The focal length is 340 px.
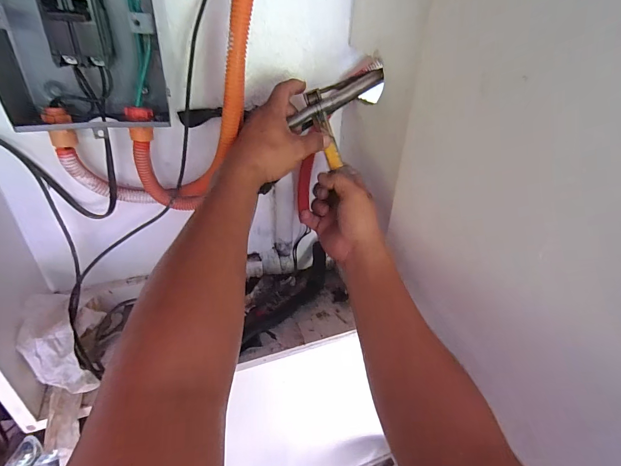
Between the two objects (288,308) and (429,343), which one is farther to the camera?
(288,308)

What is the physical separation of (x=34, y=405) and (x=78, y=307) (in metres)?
0.123

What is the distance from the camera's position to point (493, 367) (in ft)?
1.166

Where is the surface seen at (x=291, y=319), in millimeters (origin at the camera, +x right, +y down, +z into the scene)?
(-31, 148, 583)

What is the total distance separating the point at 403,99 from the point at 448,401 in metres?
0.324

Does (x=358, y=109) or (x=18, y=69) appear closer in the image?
(x=18, y=69)

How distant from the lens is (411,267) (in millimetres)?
432

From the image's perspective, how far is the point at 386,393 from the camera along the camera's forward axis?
0.344 m

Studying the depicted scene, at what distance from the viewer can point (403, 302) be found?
373 mm

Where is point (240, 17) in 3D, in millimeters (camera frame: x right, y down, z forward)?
(-71, -219, 351)

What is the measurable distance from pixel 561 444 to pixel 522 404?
0.132ft

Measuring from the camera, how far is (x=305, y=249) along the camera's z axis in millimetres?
662

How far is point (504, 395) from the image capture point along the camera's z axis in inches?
13.55

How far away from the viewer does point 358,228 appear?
412mm

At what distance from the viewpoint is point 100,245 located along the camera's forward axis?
527 millimetres

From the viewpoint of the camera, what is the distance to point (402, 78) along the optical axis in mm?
397

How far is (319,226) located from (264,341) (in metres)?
0.208

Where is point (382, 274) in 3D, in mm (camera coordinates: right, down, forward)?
(83, 48, 391)

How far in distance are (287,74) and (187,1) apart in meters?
0.151

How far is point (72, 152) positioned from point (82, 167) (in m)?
0.021

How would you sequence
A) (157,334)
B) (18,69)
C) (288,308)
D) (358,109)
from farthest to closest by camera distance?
1. (288,308)
2. (358,109)
3. (18,69)
4. (157,334)

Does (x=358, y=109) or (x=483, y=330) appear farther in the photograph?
(x=358, y=109)

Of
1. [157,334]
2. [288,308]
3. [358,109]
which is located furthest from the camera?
[288,308]
